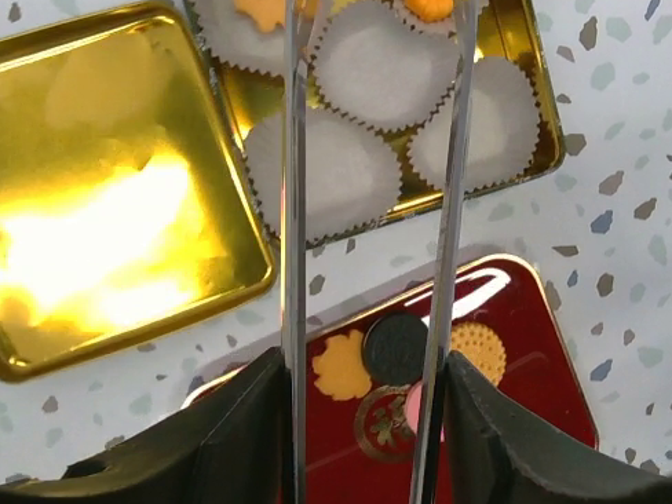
**Question:** Is the gripper lined up with the gold tin seen at (547, 145) to within 5cm? Yes or no?
**Answer:** no

**Question:** how far till the fingertips are even with the gold tin seen at (547, 145)
[centimeters] A rough figure will do.
**Answer:** ~18cm

